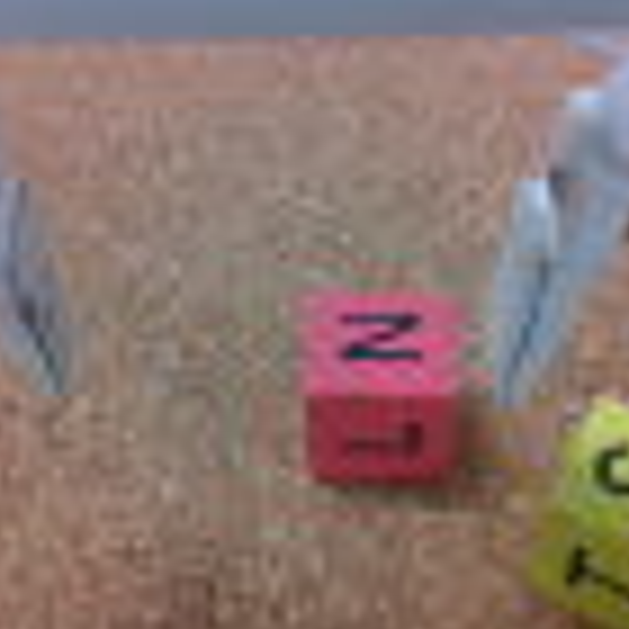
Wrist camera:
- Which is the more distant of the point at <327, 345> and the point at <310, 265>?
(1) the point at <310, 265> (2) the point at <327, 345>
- (1)
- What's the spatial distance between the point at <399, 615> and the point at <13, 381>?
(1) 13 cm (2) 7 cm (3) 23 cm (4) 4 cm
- (1)
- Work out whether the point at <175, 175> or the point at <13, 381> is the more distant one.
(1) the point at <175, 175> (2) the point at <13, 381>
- (1)
